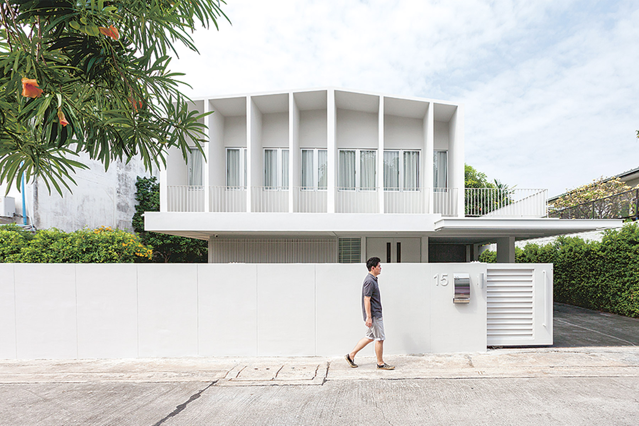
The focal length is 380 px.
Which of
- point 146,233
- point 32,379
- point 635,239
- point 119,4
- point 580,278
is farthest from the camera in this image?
point 146,233

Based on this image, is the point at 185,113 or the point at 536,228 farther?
the point at 536,228

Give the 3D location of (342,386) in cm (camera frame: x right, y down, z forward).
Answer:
(30, 228, 496)

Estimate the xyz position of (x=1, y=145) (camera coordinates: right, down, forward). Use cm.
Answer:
(-236, -50, 280)

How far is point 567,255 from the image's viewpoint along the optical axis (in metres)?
13.0

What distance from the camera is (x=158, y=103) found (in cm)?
385

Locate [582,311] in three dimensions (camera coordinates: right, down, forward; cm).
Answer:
(804, 302, 1154)

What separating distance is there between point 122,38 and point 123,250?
5.32 meters

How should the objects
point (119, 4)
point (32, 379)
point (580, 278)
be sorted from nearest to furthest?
point (119, 4) → point (32, 379) → point (580, 278)

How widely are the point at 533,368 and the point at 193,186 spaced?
382 inches

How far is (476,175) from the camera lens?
4150 centimetres

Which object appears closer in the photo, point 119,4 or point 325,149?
point 119,4

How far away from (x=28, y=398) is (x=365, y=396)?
4161 mm

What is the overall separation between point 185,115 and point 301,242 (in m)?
10.2

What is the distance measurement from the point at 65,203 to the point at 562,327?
17109mm

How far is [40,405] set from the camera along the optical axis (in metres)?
4.46

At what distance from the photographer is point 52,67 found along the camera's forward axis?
297 cm

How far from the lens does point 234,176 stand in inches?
491

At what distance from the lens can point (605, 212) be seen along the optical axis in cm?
1516

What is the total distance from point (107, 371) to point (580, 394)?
6445 mm

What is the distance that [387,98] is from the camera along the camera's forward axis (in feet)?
37.5

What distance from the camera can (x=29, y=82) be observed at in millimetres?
2387

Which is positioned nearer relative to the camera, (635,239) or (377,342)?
(377,342)
